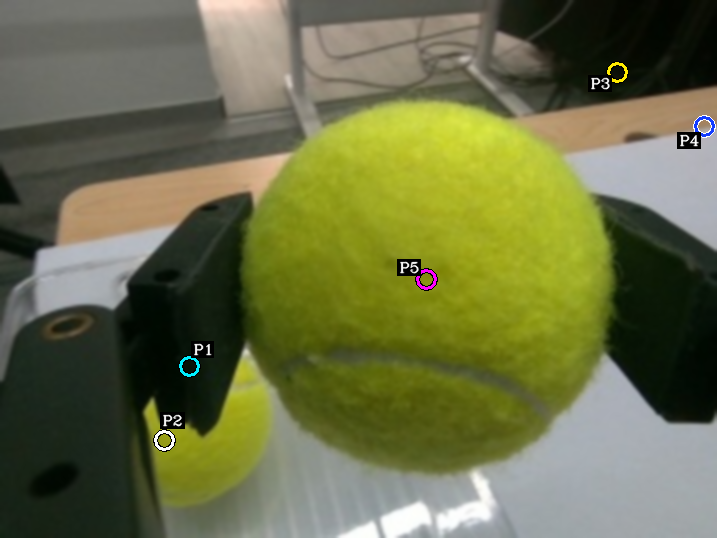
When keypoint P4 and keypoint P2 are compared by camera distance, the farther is keypoint P4.
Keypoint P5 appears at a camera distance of 5.8 cm.
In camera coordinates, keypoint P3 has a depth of 164.7 cm.
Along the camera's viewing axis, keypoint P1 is 7.6 cm out.
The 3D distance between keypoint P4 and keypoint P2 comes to 60.5 cm.
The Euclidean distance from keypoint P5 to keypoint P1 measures 4.1 cm.
